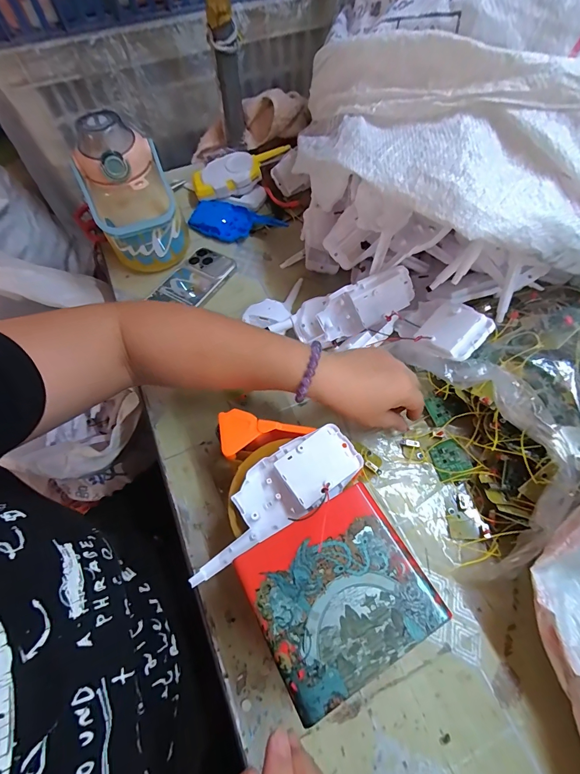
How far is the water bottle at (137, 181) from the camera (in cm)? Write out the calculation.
Edge pixels: (95, 111), (158, 272)
Actual size: about 22.2 cm
Size in pixels = sqrt((158 - 95)^2 + (272 - 111)^2) = 173 px
Focal length: about 350 px
Depth = focal length * actual size / size in pixels = 350 * 22.2 / 173 = 44.9 cm
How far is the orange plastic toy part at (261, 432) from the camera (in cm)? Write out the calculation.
Edge pixels: (228, 460), (314, 428)
Actual size: about 8.7 cm
Size in pixels = sqrt((314 - 228)^2 + (460 - 428)^2) = 92 px
Depth = focal length * actual size / size in pixels = 350 * 8.7 / 92 = 33.1 cm
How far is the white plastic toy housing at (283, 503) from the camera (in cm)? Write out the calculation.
Edge pixels: (190, 579), (363, 462)
Actual size: about 17.7 cm
Size in pixels = sqrt((363 - 190)^2 + (579 - 462)^2) = 209 px
Depth = focal length * actual size / size in pixels = 350 * 17.7 / 209 = 29.6 cm
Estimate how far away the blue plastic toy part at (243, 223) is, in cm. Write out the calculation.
Edge pixels: (199, 202), (286, 226)
Actual size: about 14.2 cm
Size in pixels = sqrt((286 - 199)^2 + (226 - 202)^2) = 90 px
Depth = focal length * actual size / size in pixels = 350 * 14.2 / 90 = 55.2 cm
